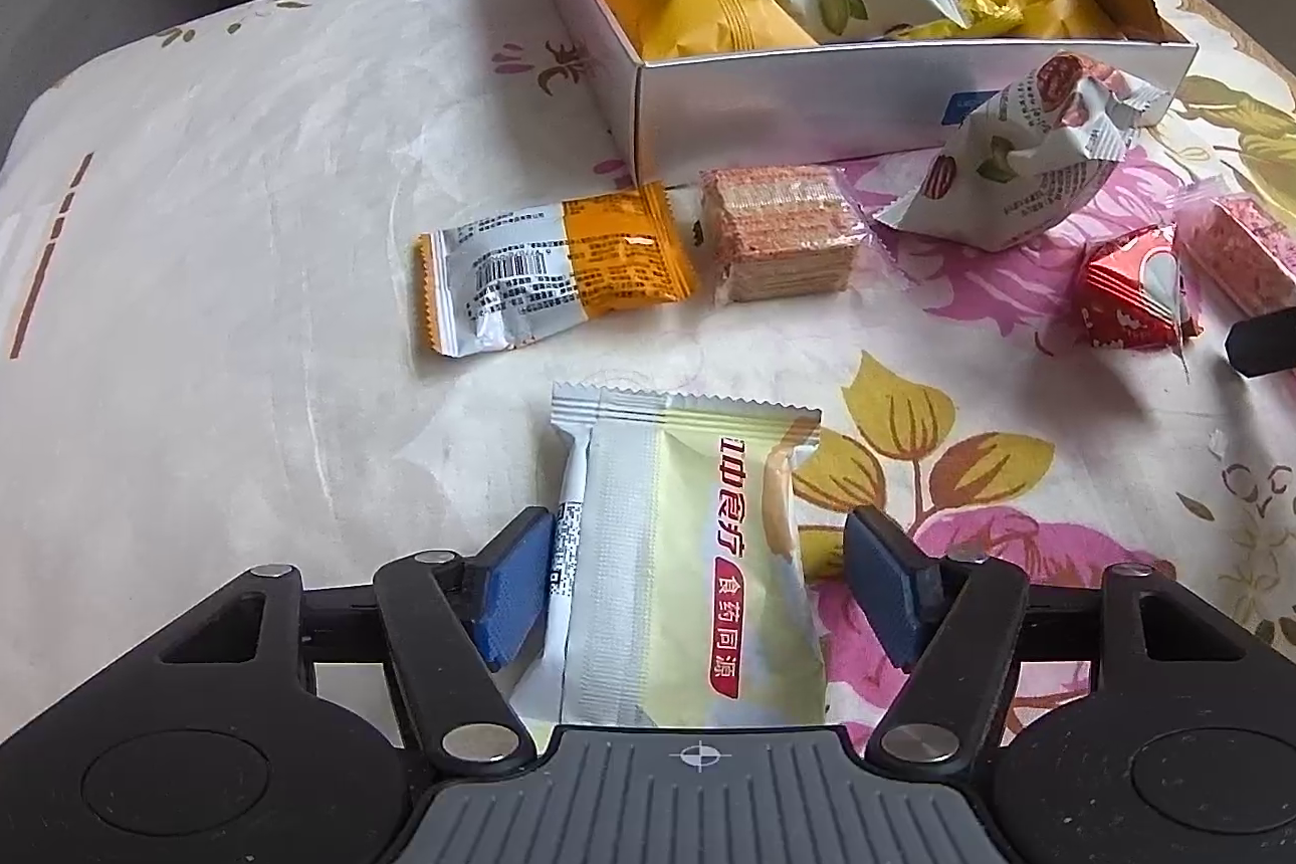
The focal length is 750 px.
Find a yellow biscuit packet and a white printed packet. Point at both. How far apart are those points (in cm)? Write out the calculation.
Yellow biscuit packet: at (504, 279), depth ≈ 19.3 cm
White printed packet: at (1030, 157), depth ≈ 18.8 cm
Gap in the image plane ≈ 14.6 cm
Depth gap = 19.3 - 18.8 = 0.5 cm
Straight-line distance = √(gap in the image plane² + depth gap²) = √(14.6² + 0.5²) = 14.6 cm
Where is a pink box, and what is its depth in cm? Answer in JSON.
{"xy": [689, 117], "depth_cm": 21.4}
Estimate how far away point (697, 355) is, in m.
0.198
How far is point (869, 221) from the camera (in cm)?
23.5
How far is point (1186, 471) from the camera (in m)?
0.180
